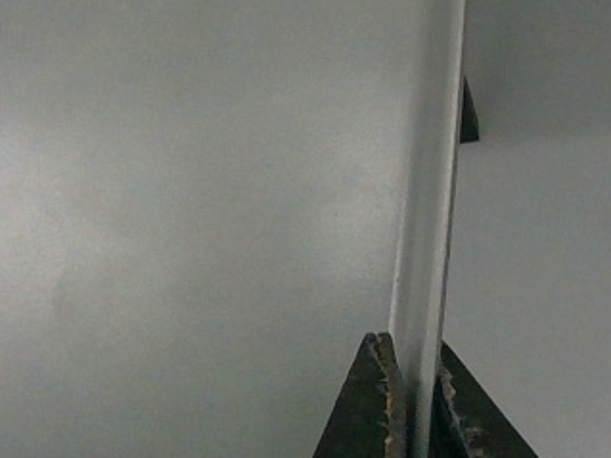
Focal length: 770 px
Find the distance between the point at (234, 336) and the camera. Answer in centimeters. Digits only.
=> 11.5
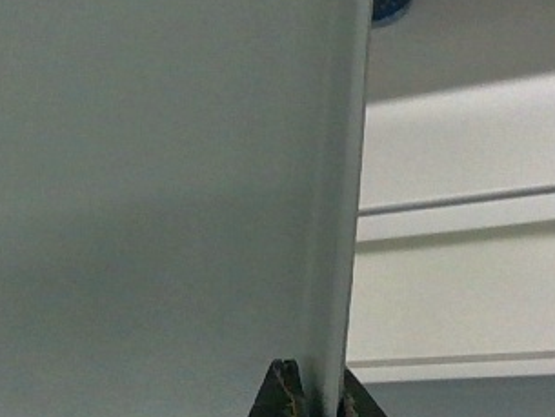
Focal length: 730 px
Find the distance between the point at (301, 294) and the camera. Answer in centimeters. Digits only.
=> 10.9
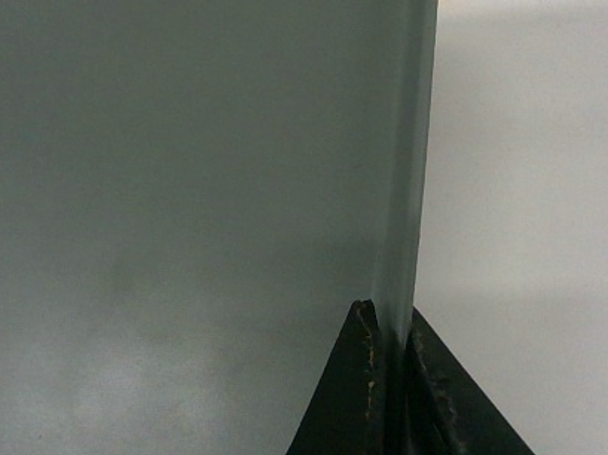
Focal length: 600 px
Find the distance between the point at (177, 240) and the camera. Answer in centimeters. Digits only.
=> 12.7
